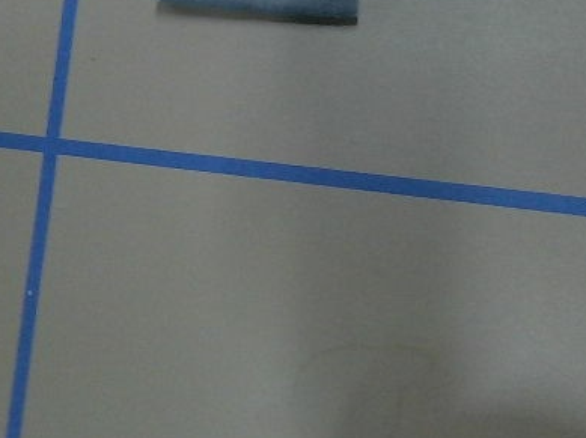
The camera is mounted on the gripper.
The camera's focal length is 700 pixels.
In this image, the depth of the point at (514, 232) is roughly 38 cm.
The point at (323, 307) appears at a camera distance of 40 cm.
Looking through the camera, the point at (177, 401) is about 42 cm away.
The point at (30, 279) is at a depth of 44 cm.
